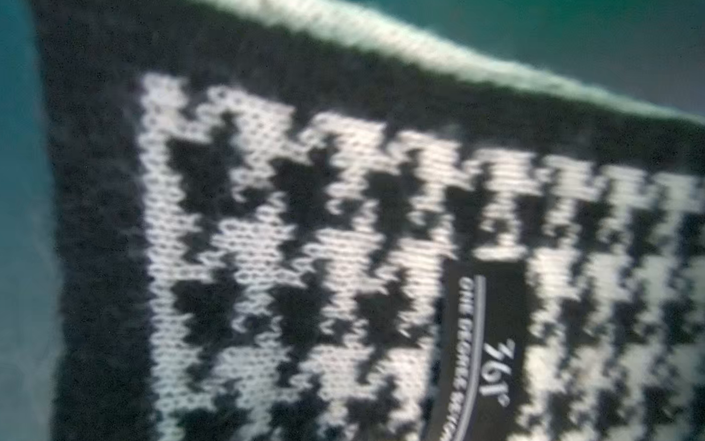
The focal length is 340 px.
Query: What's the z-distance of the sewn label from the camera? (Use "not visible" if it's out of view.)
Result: 4.0 inches.
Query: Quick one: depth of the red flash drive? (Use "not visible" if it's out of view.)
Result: not visible
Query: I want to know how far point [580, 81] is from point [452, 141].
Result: 1.7 inches.
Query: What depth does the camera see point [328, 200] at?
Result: 3.5 inches.
